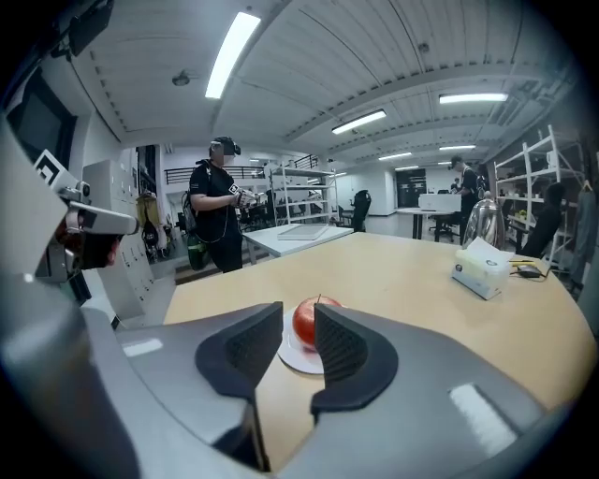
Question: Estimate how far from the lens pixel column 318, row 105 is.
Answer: 212.9 cm.

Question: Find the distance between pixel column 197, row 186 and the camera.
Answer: 91.3 cm.

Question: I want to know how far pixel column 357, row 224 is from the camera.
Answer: 215.6 cm.

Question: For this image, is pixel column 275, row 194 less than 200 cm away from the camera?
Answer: No.

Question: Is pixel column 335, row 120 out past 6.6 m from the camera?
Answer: No.

